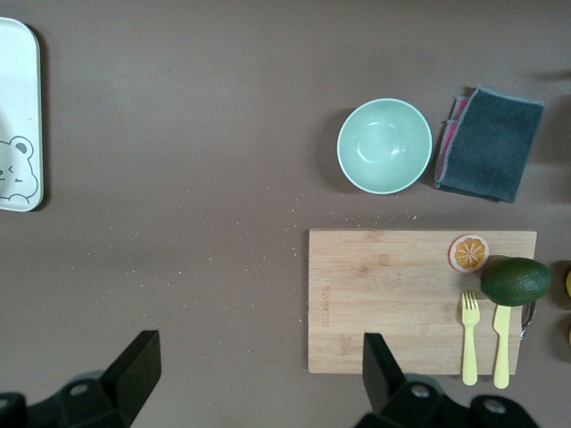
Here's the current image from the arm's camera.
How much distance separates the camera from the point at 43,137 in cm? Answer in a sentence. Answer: It's about 49.9 centimeters away.
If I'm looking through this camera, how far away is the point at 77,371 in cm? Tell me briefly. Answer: Somewhere near 58.3 centimeters.
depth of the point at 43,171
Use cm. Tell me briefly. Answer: Roughly 50.9 centimeters from the viewpoint.
